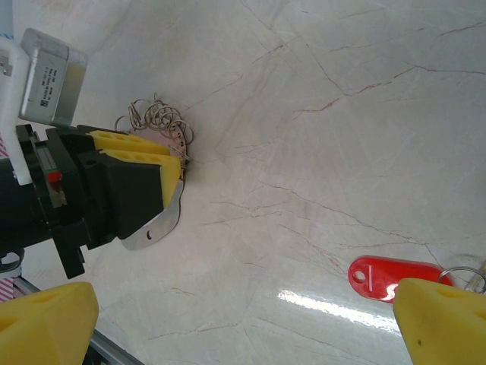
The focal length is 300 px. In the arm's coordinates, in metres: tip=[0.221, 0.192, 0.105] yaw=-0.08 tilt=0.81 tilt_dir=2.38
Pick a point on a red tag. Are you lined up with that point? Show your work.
Red tag: at (383, 277)
Going straight down, the gripper lands at: (353, 247)
Offset right in the image ≈ 0.016 m
Offset up in the image ≈ -0.014 m
Image right, in the arm's axes = (cos(yaw), sin(yaw)) = (cos(-0.08), sin(-0.08)) = (0.997, -0.080)
Image up, in the arm's axes = (-sin(yaw), cos(yaw)) = (0.080, 0.997)
Move = offset right × image right + offset up × image up = 0.016 × (0.997, -0.080) + (-0.014) × (0.080, 0.997) = (0.015, -0.015) m
Target = tip + move = (0.221, 0.192) + (0.015, -0.015) = (0.236, 0.177) m
Distance to move = √(0.015² + (-0.015)²) = 0.021 m
Lined up (within 0.02 m)? 0.021 ≥ 0.02, so no
